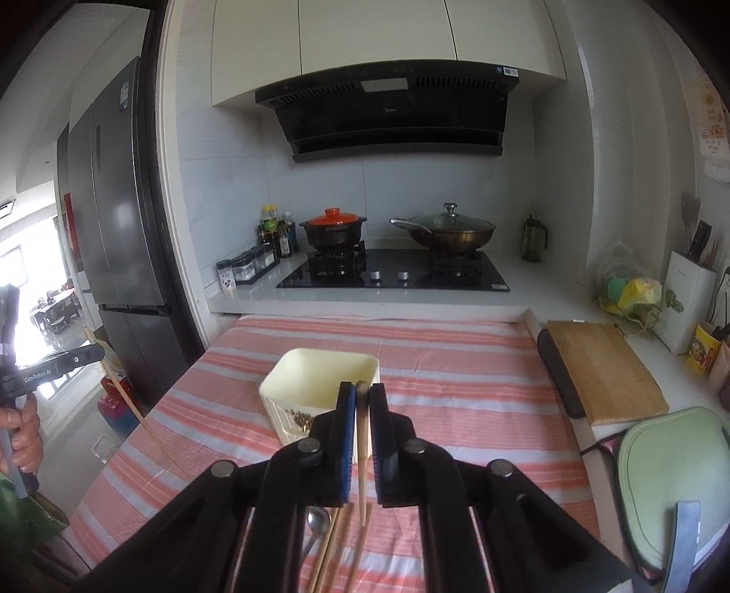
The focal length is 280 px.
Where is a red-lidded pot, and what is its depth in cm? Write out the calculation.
Pixel: (335, 228)
Opposite edges: (305, 232), (361, 226)
Size in the image = √((361 - 305)² + (232 - 226)²) = 56 px
Physical size ≈ 20.4 cm
Distance from the camera = focal length × physical size / size in the image = 280 × 20.4 / 56 = 102.0 cm
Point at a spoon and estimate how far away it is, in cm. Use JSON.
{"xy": [318, 522], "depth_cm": 29.4}
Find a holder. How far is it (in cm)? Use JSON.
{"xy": [310, 383], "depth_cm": 47.1}
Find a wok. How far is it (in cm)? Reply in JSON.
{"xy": [450, 230], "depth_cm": 79.7}
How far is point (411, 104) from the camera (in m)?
0.799
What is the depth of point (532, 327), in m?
0.634
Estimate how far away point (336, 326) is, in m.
0.765
